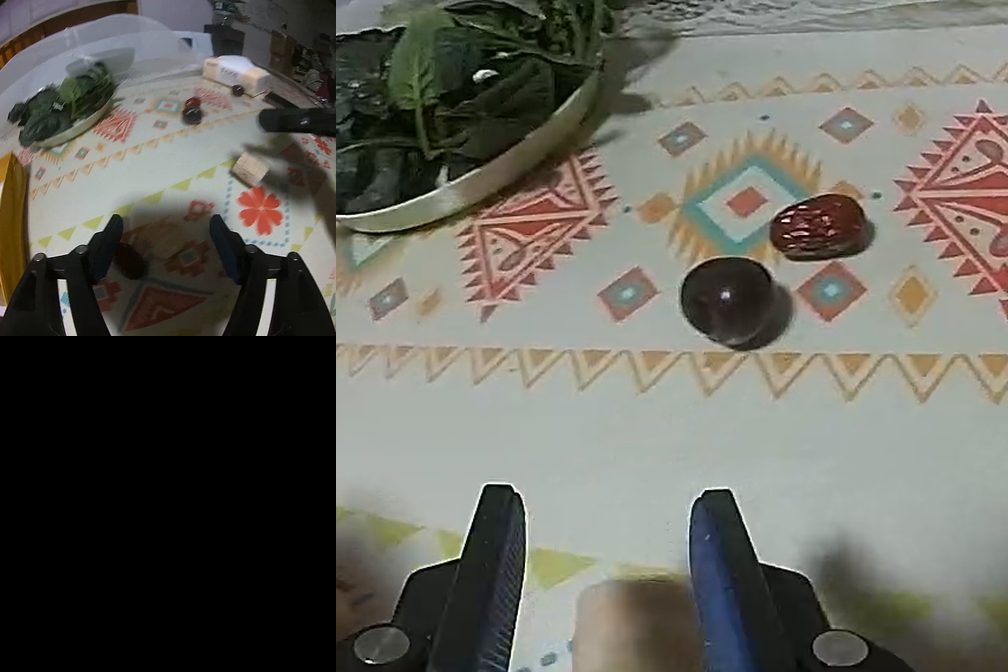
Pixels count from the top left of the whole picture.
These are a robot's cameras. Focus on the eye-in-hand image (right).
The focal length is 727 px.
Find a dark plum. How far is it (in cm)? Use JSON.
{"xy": [729, 303], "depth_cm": 21.3}
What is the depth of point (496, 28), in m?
0.32
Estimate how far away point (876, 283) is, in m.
0.22
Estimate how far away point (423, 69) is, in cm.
31.5
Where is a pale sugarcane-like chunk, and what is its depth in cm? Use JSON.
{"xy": [635, 646], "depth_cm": 12.6}
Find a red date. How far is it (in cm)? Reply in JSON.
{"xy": [818, 230], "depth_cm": 22.5}
